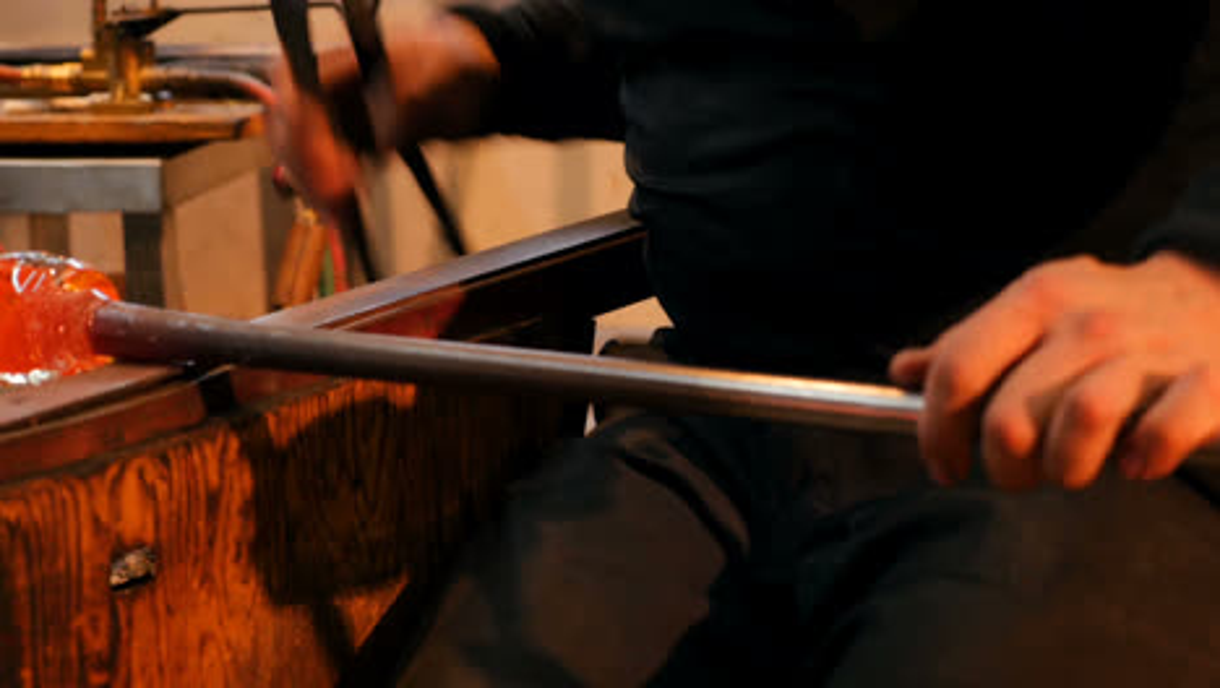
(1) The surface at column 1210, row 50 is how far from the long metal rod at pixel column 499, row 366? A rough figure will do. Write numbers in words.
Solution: Forty-seven centimetres.
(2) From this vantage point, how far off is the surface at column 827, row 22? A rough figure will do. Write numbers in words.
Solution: One hundred thirty-one centimetres.
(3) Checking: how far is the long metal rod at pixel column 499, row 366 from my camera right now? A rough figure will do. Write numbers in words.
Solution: One hundred fourteen centimetres.
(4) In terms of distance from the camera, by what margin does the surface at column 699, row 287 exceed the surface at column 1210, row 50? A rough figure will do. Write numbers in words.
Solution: Nineteen centimetres.
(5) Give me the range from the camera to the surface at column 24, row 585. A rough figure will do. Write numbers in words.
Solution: One hundred twelve centimetres.
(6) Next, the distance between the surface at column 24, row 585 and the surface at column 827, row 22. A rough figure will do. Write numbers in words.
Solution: Sixty-two centimetres.
